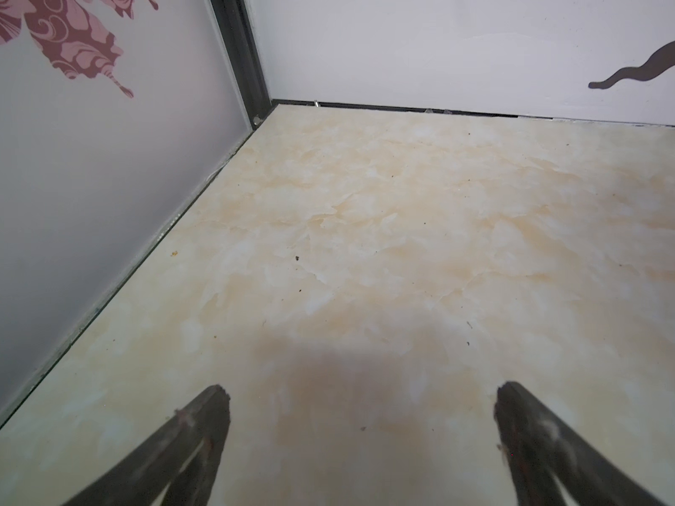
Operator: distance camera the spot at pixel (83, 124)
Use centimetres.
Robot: 25.6 cm
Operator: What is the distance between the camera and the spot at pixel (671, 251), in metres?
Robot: 0.199 m
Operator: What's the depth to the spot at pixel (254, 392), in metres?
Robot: 0.173 m
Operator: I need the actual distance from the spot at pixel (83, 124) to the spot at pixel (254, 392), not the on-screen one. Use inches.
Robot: 10.2 in
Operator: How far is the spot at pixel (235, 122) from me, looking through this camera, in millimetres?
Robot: 430 mm
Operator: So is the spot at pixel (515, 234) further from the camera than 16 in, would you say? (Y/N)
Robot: N
